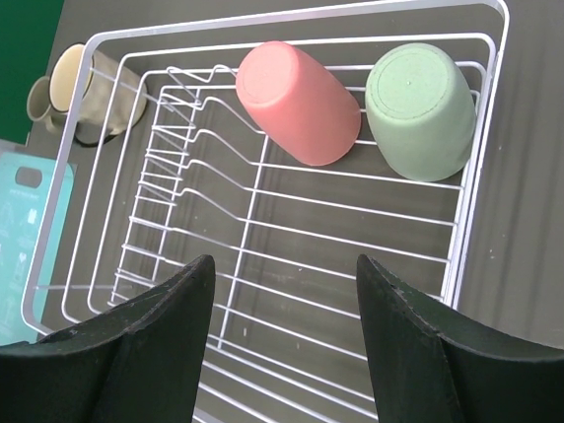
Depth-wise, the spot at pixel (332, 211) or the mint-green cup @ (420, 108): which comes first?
mint-green cup @ (420, 108)
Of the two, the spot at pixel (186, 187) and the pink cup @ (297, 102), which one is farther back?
spot at pixel (186, 187)
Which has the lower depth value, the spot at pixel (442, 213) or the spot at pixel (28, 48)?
spot at pixel (442, 213)
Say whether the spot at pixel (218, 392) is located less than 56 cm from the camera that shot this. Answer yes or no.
Yes.
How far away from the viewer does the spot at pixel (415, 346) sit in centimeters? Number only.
8.0
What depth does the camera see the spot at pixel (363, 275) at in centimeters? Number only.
13.4
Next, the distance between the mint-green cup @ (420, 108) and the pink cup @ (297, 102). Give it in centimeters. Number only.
8.9
